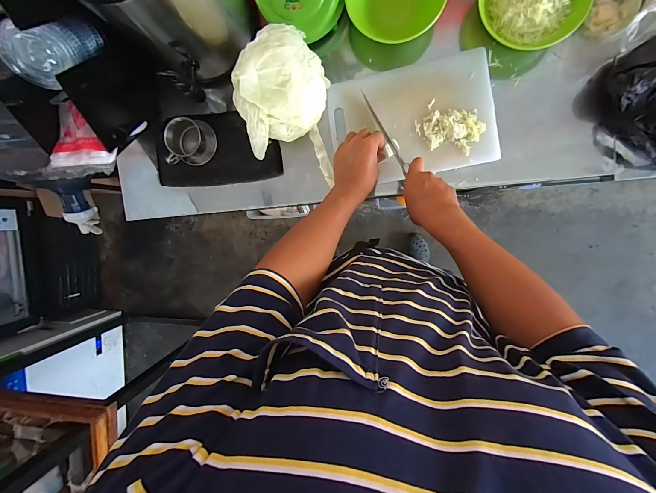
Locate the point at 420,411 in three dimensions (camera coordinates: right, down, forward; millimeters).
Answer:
(65, 115, 208)

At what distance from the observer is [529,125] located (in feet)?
1.832

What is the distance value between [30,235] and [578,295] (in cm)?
230.4

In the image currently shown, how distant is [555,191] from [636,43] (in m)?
0.894

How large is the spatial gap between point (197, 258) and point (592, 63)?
1.561 meters

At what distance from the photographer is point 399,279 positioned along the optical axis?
1.289 ft

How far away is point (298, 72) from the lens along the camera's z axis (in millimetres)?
504

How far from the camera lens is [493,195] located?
4.237 ft

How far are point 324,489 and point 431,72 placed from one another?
2.119 feet

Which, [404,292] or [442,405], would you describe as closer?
[442,405]

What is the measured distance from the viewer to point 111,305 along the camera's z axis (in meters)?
1.545

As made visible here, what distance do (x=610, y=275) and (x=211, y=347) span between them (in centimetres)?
162.9

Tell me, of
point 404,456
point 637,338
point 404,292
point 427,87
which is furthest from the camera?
point 637,338

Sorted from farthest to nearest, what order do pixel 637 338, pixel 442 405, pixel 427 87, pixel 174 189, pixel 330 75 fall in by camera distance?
1. pixel 637 338
2. pixel 330 75
3. pixel 174 189
4. pixel 427 87
5. pixel 442 405

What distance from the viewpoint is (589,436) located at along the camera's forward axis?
0.202 metres

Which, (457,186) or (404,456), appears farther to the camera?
(457,186)

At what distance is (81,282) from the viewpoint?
1.404 m

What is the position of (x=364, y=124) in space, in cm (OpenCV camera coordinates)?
(7.2, -24.1, 58.8)

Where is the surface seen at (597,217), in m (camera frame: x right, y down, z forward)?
(1.106, -0.118, 1.220)

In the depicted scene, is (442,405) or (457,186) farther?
(457,186)

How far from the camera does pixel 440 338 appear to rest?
0.953 ft

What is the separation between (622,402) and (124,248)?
1732mm

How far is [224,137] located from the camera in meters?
0.622
